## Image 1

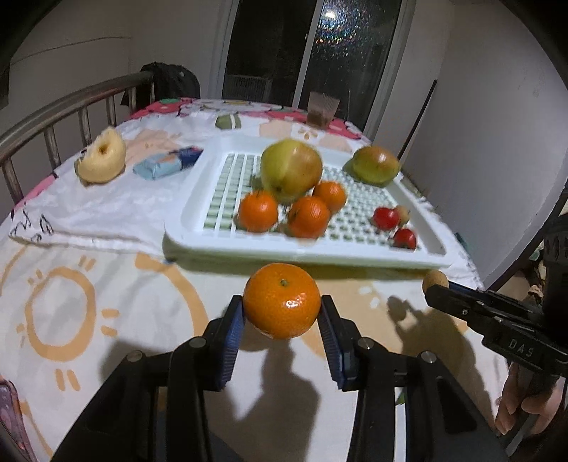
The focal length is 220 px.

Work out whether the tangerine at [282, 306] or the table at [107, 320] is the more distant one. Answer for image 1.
The table, by depth.

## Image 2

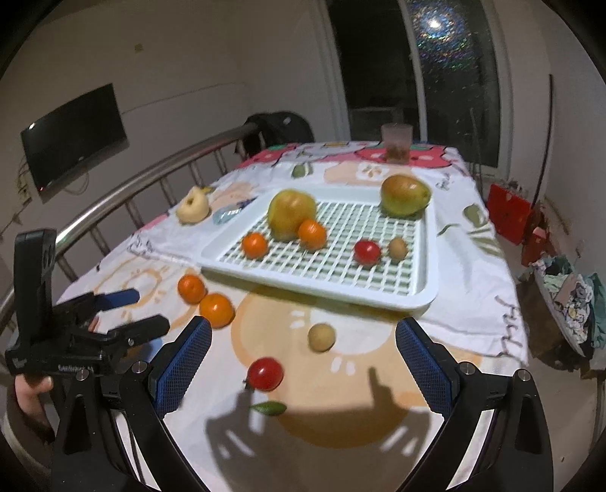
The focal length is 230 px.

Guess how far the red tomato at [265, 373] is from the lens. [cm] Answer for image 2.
It's roughly 17.1 cm from the lens.

